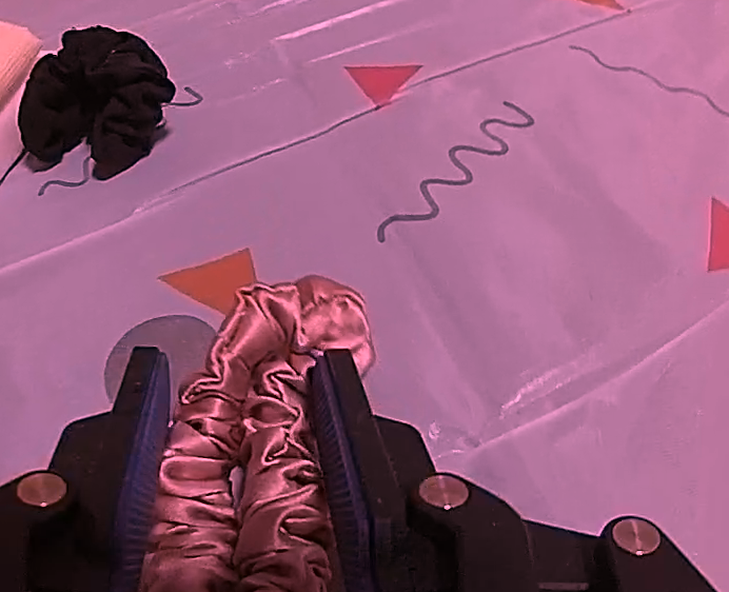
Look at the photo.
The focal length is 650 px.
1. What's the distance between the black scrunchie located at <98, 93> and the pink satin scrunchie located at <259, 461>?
I get 5.4 inches.
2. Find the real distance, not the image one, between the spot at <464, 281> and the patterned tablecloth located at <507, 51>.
About 4.2 inches, straight-line.
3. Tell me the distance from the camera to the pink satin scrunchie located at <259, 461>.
Estimated at 4.3 inches.
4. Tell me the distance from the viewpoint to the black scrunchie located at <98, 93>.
Roughly 7.4 inches from the viewpoint.
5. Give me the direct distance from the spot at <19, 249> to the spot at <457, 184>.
Looks like 5.3 inches.
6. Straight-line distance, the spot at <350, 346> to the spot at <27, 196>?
Approximately 5.3 inches.
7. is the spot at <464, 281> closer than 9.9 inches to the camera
yep
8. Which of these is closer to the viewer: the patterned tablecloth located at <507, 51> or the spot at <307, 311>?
The spot at <307, 311>, it seems.
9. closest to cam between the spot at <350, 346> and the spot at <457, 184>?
The spot at <350, 346> sits closer.
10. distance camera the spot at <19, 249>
7.1 inches, roughly.
